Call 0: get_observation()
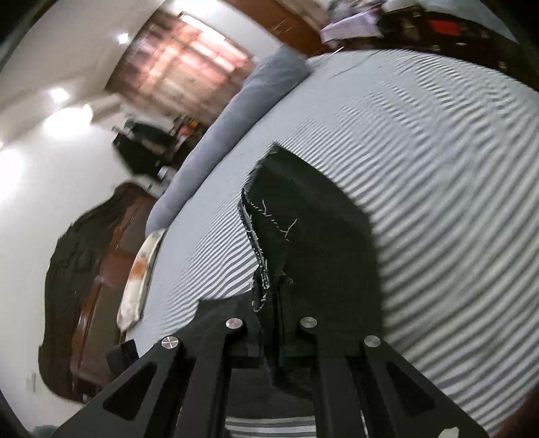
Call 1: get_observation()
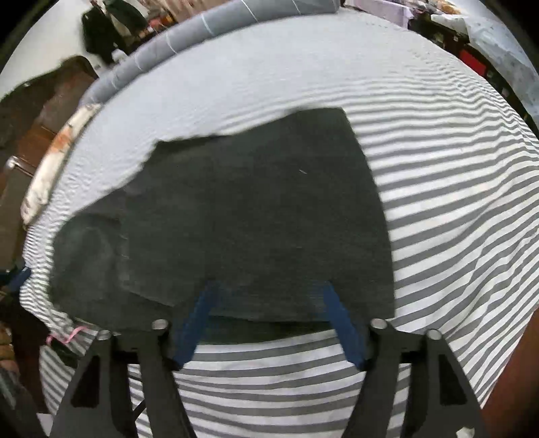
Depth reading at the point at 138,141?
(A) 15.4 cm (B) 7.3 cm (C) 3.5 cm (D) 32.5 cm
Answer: D
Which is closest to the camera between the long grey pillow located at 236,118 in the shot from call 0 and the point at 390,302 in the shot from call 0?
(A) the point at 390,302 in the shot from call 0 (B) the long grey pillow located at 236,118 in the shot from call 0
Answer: A
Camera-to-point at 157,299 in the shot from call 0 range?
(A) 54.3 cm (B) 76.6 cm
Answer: B
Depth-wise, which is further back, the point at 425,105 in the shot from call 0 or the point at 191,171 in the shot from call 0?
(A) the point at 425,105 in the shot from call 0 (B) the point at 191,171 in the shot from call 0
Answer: B
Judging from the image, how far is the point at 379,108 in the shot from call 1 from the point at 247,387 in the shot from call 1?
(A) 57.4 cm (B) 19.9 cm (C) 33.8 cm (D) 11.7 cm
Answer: C
